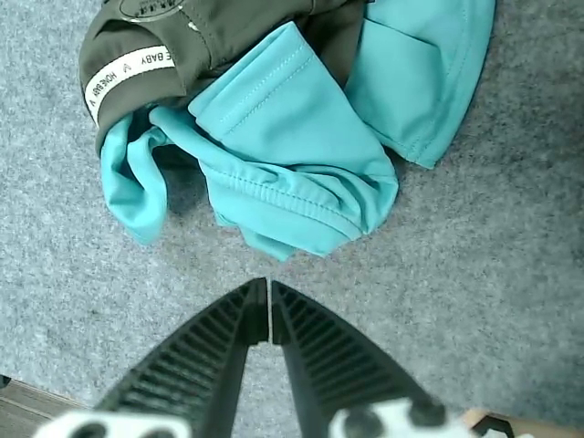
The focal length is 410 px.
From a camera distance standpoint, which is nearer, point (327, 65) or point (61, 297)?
point (327, 65)

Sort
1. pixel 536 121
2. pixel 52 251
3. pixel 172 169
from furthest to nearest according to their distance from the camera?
pixel 52 251
pixel 172 169
pixel 536 121

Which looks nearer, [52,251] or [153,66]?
[153,66]

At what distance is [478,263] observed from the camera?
246 mm

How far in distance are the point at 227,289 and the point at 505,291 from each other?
0.176 metres

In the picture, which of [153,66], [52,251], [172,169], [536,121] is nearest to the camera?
[153,66]

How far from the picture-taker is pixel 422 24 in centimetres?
21.6

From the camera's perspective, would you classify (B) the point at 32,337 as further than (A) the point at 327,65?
Yes

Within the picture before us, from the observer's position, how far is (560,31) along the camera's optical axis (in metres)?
0.223

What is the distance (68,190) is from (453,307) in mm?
280

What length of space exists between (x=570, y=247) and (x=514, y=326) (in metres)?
0.055

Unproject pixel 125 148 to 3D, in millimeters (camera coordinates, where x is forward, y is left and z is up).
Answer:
(233, 93, 41)

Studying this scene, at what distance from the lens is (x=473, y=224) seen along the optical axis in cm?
24.4

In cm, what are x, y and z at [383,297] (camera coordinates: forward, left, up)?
(26.1, -5.9, -4.9)

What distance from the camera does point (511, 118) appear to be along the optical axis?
0.234 meters

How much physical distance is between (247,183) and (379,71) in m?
0.093

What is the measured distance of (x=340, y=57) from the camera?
0.214 meters

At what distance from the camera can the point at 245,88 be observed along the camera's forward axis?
0.645 ft

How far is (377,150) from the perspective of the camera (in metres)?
0.223

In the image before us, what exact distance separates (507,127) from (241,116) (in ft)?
0.495

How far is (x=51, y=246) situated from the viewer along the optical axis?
1.041ft

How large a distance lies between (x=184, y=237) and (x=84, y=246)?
0.272 ft

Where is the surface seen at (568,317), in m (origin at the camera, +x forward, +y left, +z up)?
(0.237, -0.160, -0.056)
